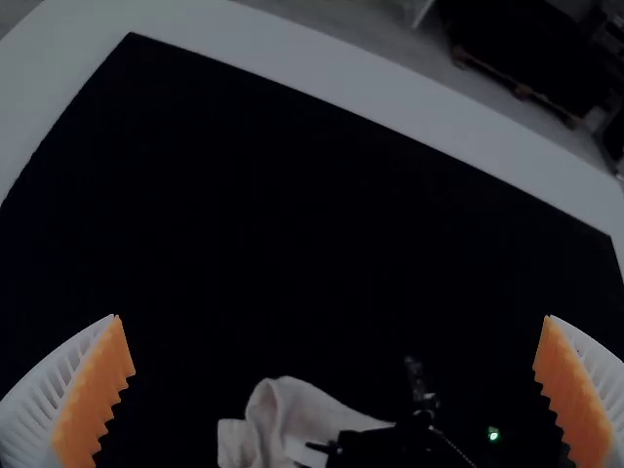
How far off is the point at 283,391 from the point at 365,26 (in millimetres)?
2739

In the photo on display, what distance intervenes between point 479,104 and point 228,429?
89.4cm

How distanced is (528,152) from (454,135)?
0.217 m

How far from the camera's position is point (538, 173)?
1029 mm

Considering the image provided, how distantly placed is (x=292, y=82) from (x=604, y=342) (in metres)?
0.671

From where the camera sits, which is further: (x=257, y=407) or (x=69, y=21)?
(x=69, y=21)

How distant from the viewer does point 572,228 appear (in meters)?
0.942

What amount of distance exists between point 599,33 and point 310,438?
407.9 cm

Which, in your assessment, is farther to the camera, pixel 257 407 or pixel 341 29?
pixel 341 29

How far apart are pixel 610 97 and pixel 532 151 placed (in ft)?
10.030

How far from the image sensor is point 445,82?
9.236 ft

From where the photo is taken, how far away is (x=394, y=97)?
94.8cm

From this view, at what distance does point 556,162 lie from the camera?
110.4 cm

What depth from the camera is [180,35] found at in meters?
0.801

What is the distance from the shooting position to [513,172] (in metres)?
0.977

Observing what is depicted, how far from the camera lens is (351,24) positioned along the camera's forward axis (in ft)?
9.132

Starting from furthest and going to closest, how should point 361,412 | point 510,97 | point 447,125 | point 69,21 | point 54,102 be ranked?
point 510,97 → point 447,125 → point 69,21 → point 54,102 → point 361,412

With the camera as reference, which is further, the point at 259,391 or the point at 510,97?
the point at 510,97

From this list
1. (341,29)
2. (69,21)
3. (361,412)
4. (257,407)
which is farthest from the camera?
(341,29)

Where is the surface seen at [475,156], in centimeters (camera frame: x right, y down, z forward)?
(24.6, -15.9, 94.3)

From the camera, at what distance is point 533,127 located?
9.849 feet

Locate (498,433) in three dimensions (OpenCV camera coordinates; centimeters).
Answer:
(18.7, 22.4, 57.4)

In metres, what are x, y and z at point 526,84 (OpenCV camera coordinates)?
(1.226, -1.053, 3.217)
